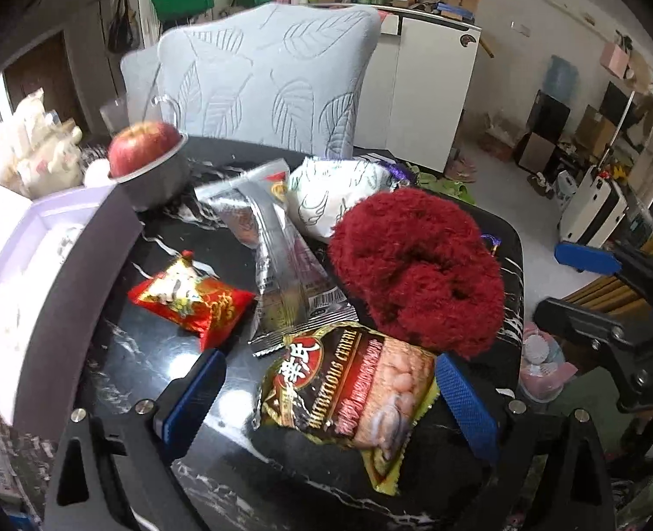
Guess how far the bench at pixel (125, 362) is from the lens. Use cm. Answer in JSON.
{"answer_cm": 14.0}
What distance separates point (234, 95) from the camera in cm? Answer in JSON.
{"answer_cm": 39.0}
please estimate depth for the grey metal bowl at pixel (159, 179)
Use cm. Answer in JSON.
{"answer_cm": 20.4}
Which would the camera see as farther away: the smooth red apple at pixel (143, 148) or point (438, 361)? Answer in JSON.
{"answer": "smooth red apple at pixel (143, 148)"}
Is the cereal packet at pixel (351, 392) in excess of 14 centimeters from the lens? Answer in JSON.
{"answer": false}
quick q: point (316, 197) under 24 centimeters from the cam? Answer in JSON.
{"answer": true}
